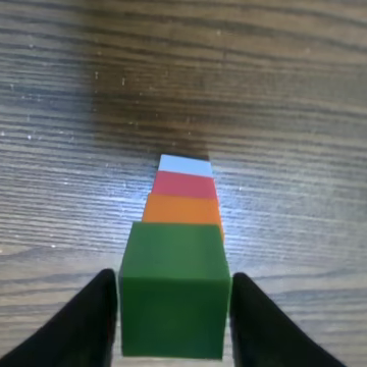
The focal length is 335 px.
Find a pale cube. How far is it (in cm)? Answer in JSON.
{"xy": [185, 164], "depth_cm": 16.4}
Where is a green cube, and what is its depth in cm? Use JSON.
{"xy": [175, 291], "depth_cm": 8.1}
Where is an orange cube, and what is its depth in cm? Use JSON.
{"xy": [185, 210], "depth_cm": 11.6}
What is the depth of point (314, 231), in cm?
18.7
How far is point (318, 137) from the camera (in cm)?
16.7
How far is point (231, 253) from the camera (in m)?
0.19
